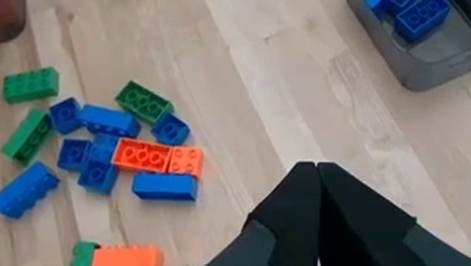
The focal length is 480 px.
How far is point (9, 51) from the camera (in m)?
0.64
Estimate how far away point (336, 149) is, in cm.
54.0
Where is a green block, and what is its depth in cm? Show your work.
Pixel: (31, 85)
Edges: (3, 90), (56, 80)
Size in pixels = sqrt((56 - 3)**2 + (90 - 80)**2) = 54 px
True size ~ 6.9 cm
Distance from the camera = focal length * true size / size in pixels = 480 * 6.9 / 54 = 61.3 cm
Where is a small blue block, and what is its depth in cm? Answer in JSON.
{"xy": [76, 146], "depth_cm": 55.0}
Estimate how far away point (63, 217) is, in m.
0.53
